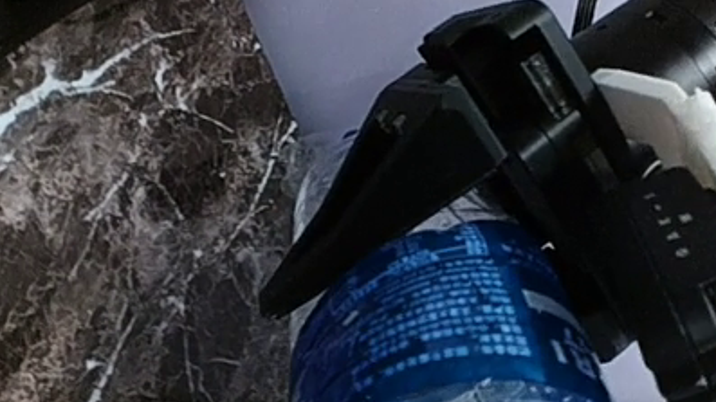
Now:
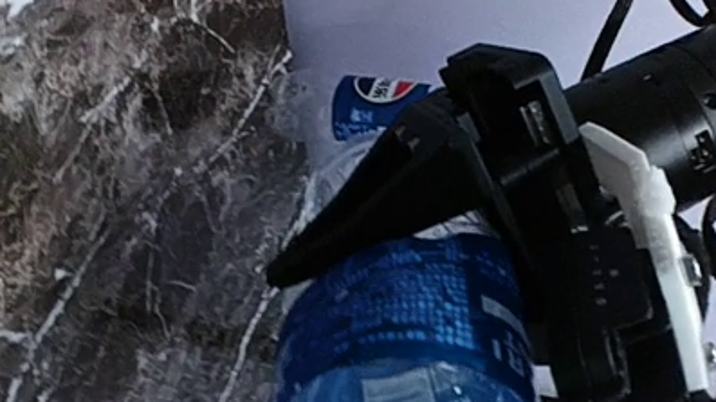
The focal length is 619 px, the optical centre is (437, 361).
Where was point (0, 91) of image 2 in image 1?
[0, 204]
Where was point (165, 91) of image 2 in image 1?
[167, 179]
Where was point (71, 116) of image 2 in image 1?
[74, 217]
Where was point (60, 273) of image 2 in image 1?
[91, 363]
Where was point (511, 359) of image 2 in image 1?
moved
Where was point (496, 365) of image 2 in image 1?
moved
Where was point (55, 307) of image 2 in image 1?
[91, 396]
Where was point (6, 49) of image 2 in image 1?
out of view
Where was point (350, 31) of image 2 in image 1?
[349, 89]
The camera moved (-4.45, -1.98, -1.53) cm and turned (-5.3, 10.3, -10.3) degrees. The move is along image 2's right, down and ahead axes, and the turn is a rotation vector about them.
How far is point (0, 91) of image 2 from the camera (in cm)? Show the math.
Match in image 1: (0, 204)
Lens distortion: too large to triangulate
Depth by eye ≈ 22.3 cm
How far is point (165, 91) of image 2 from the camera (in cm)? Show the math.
Match in image 1: (167, 179)
Lens distortion: too large to triangulate
Depth by eye ≈ 34.7 cm
